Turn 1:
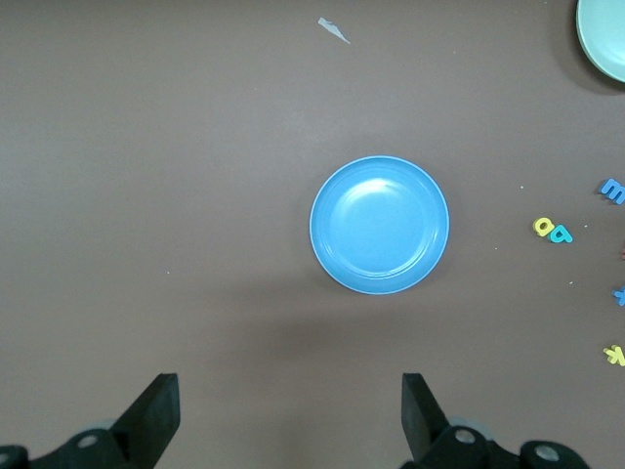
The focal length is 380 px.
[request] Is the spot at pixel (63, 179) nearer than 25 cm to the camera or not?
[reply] no
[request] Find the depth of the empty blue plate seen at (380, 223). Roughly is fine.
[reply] Approximately 55 cm.
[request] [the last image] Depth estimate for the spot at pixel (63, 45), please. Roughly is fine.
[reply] 54 cm.
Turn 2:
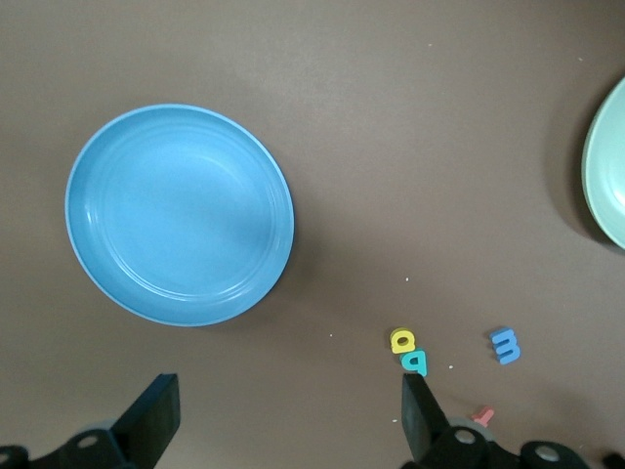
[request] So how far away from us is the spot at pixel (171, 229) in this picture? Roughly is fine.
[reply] Its depth is about 35 cm.
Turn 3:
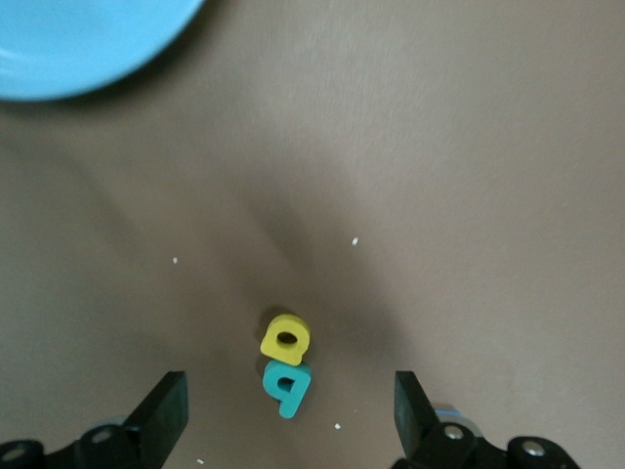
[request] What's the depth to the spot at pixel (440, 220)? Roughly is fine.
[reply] 20 cm.
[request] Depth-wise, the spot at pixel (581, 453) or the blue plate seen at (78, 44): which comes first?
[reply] The blue plate seen at (78, 44) is nearer.
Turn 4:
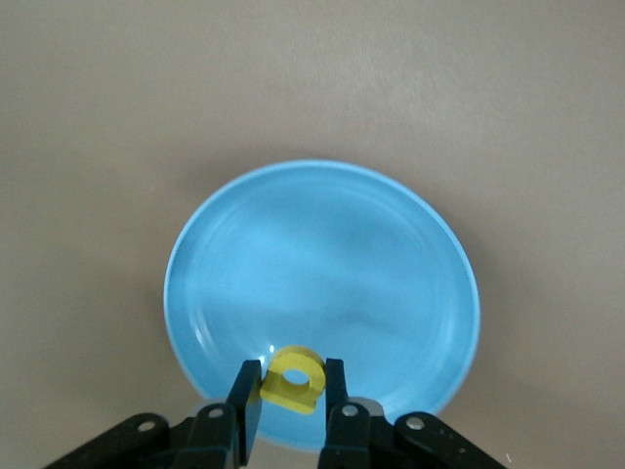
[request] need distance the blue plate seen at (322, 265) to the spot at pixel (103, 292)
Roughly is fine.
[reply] roughly 17 cm
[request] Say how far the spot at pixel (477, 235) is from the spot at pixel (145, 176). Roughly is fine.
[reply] About 22 cm.
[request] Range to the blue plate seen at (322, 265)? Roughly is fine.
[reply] Close to 25 cm.
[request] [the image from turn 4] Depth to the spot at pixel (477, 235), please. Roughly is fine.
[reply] Approximately 24 cm.
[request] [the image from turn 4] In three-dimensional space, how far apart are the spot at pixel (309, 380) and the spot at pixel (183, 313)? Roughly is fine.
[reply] I'd say 13 cm.
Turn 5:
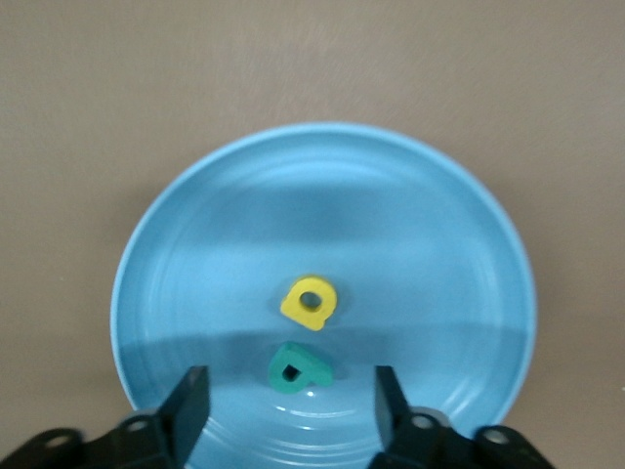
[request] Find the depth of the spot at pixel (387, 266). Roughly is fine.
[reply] Maybe 19 cm.
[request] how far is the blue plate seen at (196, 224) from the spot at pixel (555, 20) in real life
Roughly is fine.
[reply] About 19 cm apart.
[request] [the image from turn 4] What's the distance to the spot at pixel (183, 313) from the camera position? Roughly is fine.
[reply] The spot at pixel (183, 313) sits about 25 cm away.
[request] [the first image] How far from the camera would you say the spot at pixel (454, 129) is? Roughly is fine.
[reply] Approximately 54 cm.
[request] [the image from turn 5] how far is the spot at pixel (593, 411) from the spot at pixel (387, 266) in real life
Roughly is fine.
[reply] The distance is about 15 cm.
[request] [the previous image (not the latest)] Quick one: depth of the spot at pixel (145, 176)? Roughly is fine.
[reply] About 25 cm.
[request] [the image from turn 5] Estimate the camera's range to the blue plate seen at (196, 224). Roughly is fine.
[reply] Roughly 17 cm from the viewpoint.
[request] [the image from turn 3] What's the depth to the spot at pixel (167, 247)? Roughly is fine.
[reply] Around 20 cm.
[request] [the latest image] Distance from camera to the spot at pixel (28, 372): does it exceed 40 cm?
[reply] no
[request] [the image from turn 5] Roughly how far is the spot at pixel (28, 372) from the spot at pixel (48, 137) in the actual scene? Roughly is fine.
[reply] Just about 13 cm.
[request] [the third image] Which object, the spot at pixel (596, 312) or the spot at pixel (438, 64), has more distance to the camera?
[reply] The farther one is the spot at pixel (596, 312).
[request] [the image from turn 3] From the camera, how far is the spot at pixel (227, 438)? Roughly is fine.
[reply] Estimated at 23 cm.
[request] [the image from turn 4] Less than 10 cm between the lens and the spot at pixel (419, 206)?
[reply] no
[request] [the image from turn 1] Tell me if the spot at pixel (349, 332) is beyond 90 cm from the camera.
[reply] no
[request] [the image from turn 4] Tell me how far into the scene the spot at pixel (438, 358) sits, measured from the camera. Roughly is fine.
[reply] Around 24 cm.
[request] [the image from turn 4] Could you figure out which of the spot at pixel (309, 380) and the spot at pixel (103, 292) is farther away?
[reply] The spot at pixel (103, 292) lies farther out.
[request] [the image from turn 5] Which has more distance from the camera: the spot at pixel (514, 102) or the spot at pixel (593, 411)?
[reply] I think the spot at pixel (593, 411).
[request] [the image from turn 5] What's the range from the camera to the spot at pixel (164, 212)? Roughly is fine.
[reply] Looks like 16 cm.
